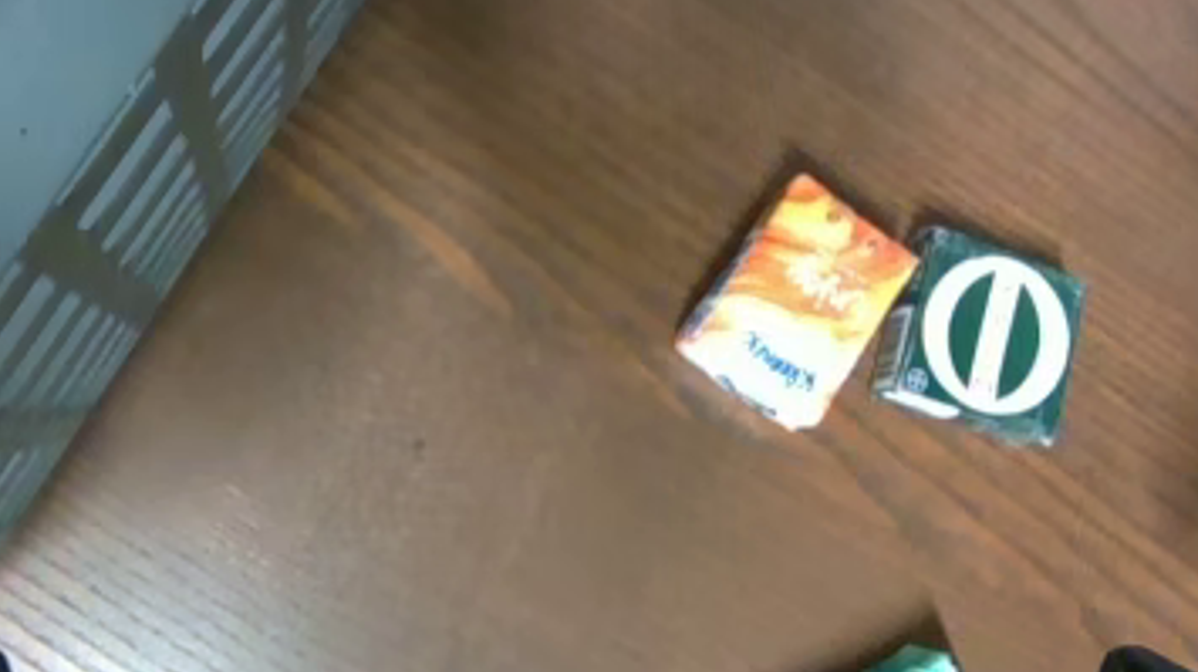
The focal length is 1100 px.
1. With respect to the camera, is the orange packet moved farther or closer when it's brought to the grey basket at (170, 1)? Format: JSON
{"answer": "closer"}
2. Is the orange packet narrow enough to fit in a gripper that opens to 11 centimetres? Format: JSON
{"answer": true}
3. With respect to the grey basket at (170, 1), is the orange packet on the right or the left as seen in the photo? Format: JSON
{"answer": "right"}
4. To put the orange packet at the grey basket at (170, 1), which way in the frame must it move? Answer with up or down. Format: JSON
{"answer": "up"}
